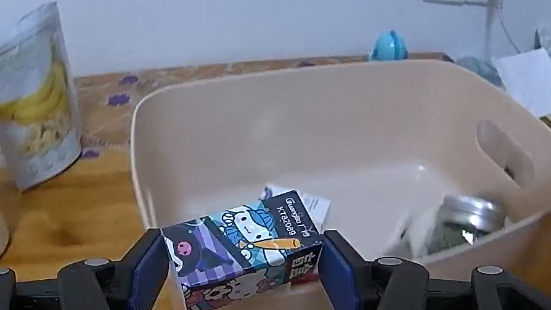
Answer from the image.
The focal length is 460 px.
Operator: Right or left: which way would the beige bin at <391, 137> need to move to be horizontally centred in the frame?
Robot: Left.
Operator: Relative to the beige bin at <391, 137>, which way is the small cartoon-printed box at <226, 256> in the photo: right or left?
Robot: Left.
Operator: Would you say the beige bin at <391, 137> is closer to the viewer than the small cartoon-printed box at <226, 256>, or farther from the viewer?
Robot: Farther.
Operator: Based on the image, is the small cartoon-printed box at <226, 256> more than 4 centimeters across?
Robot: No.
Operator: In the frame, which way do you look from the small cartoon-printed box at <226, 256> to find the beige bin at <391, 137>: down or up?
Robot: Up.
